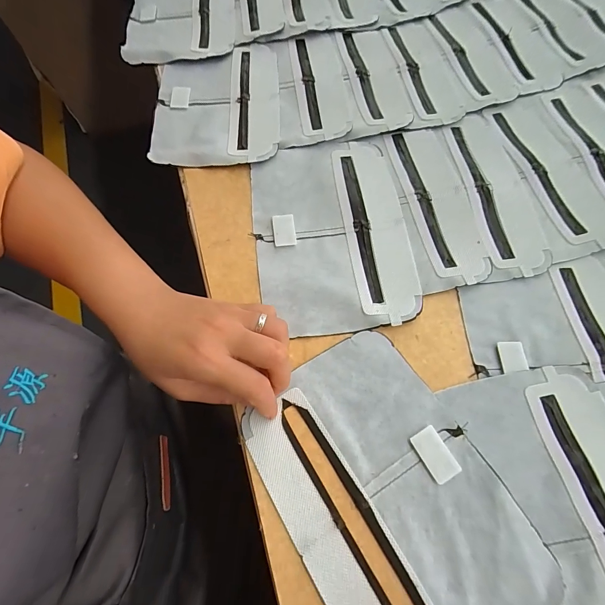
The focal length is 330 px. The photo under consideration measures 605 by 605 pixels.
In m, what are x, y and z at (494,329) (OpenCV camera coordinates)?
(0.151, 0.021, 0.256)

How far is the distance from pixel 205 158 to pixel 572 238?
336 millimetres

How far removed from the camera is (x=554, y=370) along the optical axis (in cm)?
23.8

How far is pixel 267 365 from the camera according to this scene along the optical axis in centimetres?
20.5

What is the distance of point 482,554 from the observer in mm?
199

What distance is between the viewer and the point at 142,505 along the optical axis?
28.6 cm

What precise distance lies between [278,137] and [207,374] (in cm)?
23.9

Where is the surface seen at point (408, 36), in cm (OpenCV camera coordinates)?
(12.8, -32.1, 39.4)

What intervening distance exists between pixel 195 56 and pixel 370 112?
21.0cm

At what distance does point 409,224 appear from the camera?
0.290 meters

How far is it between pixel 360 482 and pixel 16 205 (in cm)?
30.4

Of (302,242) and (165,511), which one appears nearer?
(302,242)

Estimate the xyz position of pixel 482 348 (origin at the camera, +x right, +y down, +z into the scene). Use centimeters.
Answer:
(13.8, 3.5, 25.2)

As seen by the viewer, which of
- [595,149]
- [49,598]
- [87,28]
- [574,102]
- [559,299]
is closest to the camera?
[49,598]

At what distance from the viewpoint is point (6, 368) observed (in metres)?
0.169

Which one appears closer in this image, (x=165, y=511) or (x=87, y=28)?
(x=165, y=511)

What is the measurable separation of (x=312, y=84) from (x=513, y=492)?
40.2 cm

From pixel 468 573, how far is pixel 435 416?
90 mm

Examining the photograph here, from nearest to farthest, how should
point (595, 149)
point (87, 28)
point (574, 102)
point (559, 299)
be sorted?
1. point (559, 299)
2. point (595, 149)
3. point (574, 102)
4. point (87, 28)

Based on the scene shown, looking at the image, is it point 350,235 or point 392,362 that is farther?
point 350,235

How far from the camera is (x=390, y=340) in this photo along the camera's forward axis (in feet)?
0.837

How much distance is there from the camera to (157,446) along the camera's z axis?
1.092 feet

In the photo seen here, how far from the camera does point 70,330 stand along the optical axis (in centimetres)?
20.2
